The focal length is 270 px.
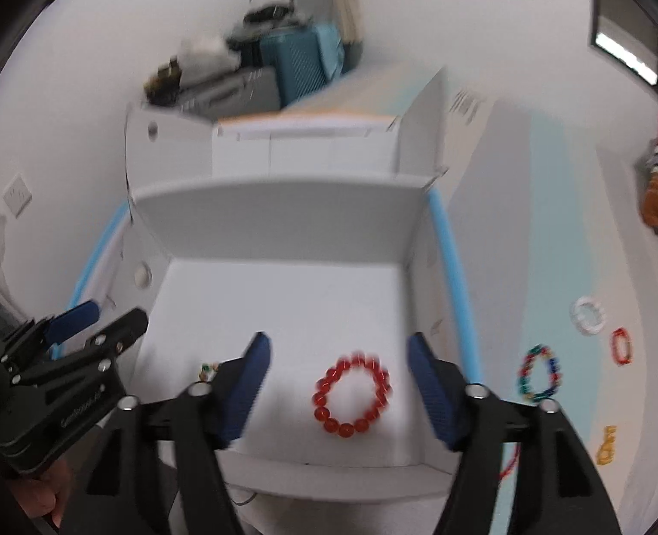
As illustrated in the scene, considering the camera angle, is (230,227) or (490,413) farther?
(230,227)

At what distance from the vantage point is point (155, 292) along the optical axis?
0.30m

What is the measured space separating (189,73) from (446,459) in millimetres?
945

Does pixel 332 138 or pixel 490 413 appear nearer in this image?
pixel 490 413

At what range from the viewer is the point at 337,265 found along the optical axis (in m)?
0.32

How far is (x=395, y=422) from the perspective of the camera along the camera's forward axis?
0.678ft

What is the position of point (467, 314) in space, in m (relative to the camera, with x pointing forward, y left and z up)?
(0.144, -0.084, -0.028)

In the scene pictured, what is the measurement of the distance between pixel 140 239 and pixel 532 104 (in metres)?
1.26

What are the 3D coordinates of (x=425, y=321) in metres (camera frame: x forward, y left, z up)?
(0.223, -0.086, -0.048)

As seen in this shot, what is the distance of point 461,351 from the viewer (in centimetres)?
13.5

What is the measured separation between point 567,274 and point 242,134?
602mm

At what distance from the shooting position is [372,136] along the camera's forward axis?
0.41 meters

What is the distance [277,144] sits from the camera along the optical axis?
16.89 inches

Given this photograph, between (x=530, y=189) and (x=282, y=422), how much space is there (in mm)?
597

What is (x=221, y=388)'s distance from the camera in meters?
0.08

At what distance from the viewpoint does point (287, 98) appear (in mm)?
790

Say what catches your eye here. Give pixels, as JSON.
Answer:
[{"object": "small red ring", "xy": [620, 347]}, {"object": "white ring", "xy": [588, 316]}, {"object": "multicoloured bracelet", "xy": [539, 372]}]

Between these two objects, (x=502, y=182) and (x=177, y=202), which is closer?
(x=177, y=202)
